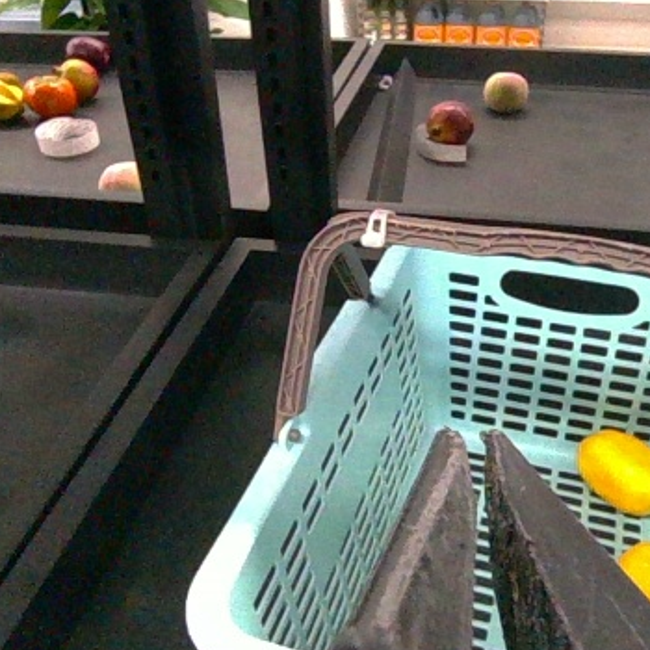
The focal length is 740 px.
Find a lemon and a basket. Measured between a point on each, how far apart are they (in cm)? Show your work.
Lemon: at (621, 467), depth ≈ 58.8 cm
Basket: at (455, 346), depth ≈ 63.6 cm
Difference across the image ≈ 15.8 cm
Depth difference = 63.6 - 58.8 = 4.8 cm
Straight-line distance = sqrt(difference across the image^2 + depth difference^2) = sqrt(15.8^2 + 4.8^2) = 16.5 cm
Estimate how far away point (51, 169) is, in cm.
119.9
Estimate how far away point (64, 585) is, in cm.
51.3
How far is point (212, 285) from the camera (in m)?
0.81
